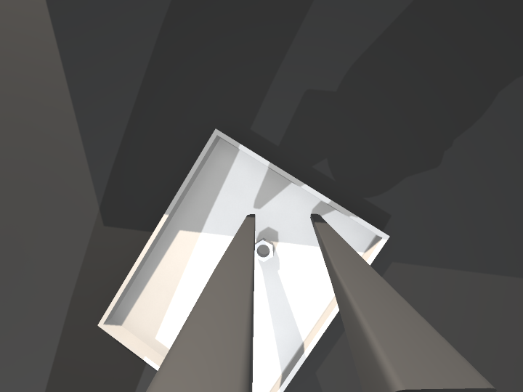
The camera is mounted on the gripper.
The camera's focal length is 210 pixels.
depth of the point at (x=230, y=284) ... 0.086 meters
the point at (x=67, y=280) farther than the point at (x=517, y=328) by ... 0.032 meters
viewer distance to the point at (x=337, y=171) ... 0.142 meters
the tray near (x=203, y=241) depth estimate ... 0.149 meters
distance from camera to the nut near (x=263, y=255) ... 0.141 meters
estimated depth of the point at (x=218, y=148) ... 0.147 meters
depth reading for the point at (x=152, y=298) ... 0.153 meters
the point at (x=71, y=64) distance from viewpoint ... 0.161 meters
